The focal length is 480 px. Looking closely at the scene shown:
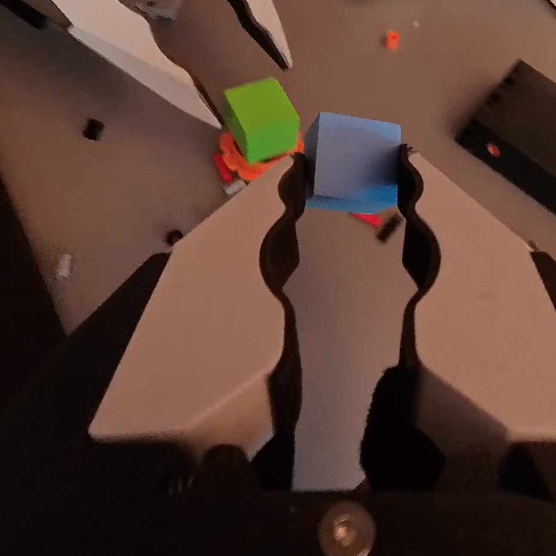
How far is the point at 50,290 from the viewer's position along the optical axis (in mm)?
219

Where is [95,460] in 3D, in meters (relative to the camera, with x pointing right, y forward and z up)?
(-0.021, 0.068, -0.021)

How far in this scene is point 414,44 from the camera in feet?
0.873

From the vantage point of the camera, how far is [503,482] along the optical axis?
0.219ft

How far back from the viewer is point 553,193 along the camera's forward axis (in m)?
0.223

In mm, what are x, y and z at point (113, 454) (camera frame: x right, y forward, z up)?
(-19, 68, -21)

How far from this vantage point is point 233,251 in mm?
96

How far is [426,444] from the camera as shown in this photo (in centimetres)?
19.6

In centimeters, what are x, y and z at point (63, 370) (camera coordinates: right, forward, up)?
(-3.0, 7.9, -1.2)

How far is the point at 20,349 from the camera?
19.5 centimetres

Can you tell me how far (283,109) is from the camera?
0.201m

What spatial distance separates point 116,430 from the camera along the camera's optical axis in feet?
0.233
